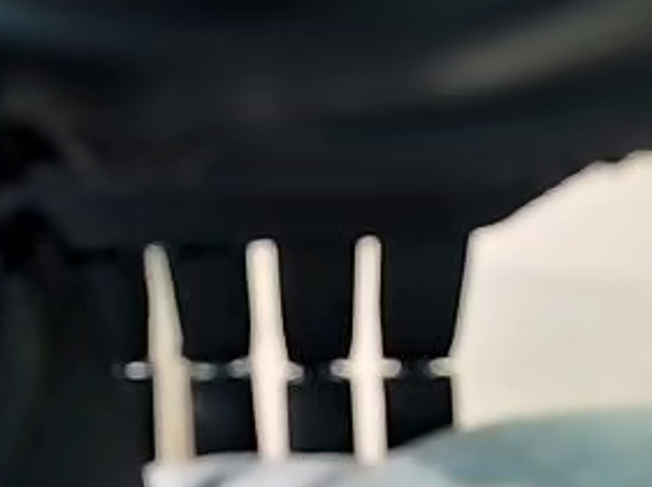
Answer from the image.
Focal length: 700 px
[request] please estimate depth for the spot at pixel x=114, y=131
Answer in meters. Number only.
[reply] 0.057
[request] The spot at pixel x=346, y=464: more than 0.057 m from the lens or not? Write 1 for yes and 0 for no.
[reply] 1
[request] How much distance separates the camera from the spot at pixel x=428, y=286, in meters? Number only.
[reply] 0.119
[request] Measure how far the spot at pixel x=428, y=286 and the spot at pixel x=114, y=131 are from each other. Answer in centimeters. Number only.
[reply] 7.3
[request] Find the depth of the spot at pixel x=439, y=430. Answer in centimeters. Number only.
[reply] 12.8
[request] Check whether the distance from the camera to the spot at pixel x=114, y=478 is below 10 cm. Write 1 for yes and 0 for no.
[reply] 1
